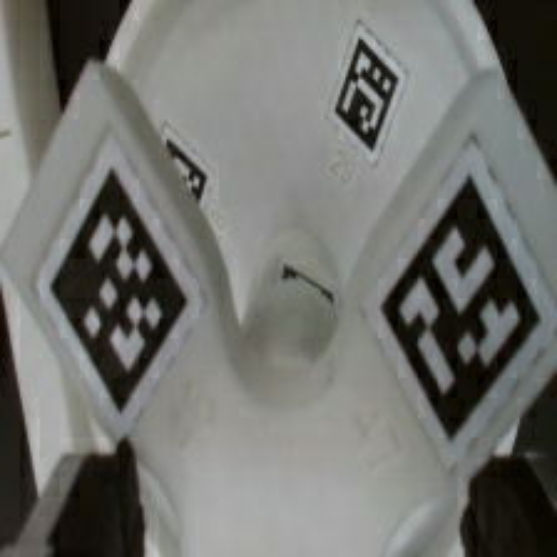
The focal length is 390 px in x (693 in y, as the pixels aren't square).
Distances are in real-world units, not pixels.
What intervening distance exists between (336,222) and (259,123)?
0.044 metres

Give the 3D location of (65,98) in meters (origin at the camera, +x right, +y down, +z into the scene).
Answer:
(-0.102, -0.047, 0.185)

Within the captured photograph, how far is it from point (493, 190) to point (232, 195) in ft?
0.440

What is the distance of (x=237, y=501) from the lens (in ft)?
0.268

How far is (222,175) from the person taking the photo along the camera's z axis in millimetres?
183

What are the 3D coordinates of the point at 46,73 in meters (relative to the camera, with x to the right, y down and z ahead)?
(-0.107, -0.051, 0.178)

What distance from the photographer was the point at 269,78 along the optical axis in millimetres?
176

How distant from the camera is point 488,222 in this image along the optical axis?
0.065 m

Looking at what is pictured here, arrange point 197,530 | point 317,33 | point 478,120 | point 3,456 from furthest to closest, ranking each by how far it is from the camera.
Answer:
point 3,456 > point 317,33 > point 197,530 > point 478,120

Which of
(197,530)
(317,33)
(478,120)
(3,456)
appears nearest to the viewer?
(478,120)

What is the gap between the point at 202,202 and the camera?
0.185 metres

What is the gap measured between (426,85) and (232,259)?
98 millimetres

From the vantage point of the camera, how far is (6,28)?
159 mm

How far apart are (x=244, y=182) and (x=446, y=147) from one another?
127 mm

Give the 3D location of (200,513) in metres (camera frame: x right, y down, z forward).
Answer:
(-0.017, 0.028, 0.083)

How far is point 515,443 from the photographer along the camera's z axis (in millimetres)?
193

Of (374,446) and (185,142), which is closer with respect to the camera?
(374,446)

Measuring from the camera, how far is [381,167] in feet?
0.584

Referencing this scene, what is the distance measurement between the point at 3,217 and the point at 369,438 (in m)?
0.165

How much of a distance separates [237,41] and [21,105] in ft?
0.300

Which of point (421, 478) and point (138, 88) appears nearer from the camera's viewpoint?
point (421, 478)

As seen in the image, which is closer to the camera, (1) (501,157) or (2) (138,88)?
(1) (501,157)

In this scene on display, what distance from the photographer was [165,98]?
180mm
